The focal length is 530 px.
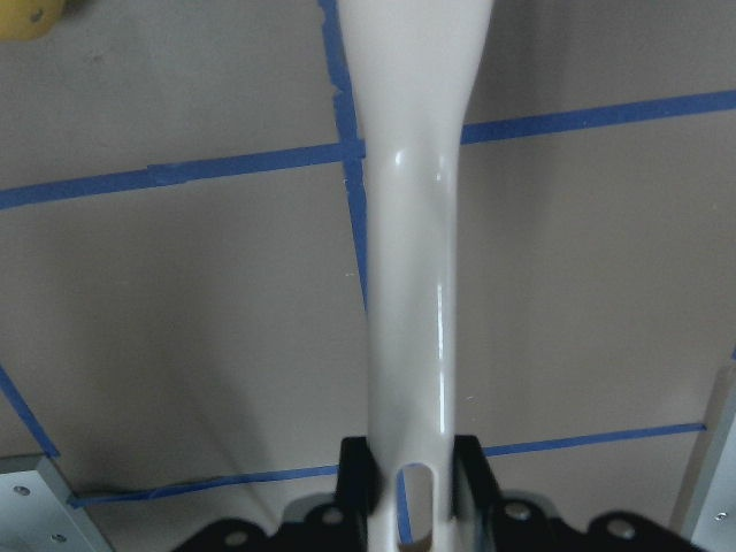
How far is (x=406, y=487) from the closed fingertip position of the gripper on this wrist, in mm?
122

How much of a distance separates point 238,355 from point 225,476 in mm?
120

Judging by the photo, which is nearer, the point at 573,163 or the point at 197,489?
the point at 573,163

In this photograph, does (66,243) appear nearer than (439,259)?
No

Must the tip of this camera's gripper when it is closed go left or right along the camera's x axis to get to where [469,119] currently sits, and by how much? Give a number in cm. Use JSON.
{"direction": "right", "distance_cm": 3.7}

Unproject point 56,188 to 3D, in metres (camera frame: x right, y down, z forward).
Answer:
(-0.158, -0.046, 0.270)

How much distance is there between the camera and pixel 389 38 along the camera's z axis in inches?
4.97

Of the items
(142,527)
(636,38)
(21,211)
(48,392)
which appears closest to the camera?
(636,38)

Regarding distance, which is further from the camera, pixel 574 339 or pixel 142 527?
pixel 142 527

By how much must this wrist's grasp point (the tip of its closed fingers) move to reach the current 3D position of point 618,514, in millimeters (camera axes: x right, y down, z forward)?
(39, -9, -52)

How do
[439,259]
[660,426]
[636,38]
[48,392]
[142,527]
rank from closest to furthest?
[439,259], [636,38], [48,392], [660,426], [142,527]

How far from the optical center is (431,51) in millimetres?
127

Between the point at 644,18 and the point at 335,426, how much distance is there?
29.9 cm

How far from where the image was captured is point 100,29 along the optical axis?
23.2 cm

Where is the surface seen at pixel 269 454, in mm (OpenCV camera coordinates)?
(-72, 128, 387)

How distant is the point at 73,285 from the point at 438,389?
248 millimetres

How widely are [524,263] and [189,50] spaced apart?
20.8 centimetres

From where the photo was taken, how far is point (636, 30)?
0.24m

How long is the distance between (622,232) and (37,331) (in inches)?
13.64

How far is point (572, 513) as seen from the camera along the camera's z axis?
1.475 feet

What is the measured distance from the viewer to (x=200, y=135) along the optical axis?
259mm

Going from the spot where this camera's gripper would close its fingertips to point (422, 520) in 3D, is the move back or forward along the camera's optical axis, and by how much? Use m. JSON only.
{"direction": "forward", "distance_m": 0.120}

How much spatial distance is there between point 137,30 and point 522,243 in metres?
0.22

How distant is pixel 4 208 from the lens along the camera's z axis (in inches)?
10.78

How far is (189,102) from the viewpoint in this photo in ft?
0.82

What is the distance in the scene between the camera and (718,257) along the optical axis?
31.6 centimetres

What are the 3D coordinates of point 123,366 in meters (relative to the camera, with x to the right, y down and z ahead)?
(-0.154, 0.055, 0.335)
